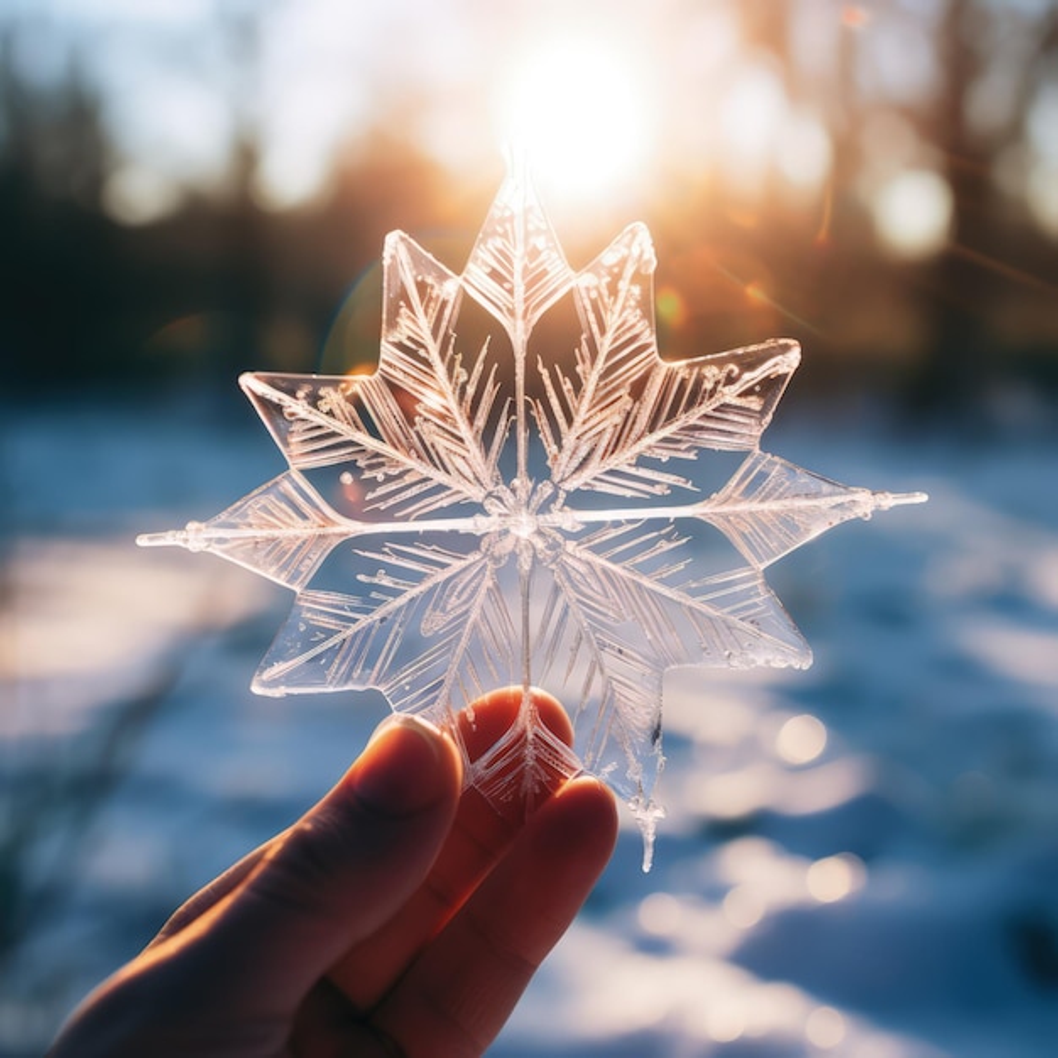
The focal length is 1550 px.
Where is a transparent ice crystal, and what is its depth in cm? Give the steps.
Location: (531, 509)
Opposite edges: (146, 536), (923, 496)
Size in the image = sqrt((923 - 146)^2 + (536 - 496)^2) = 778 px
Real size ≈ 12.3 cm
Depth = focal length * real size / size in the image = 1550 * 12.3 / 778 = 24.5 cm
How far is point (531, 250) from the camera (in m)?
0.237
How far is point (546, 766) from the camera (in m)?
0.250
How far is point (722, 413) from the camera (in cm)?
24.4
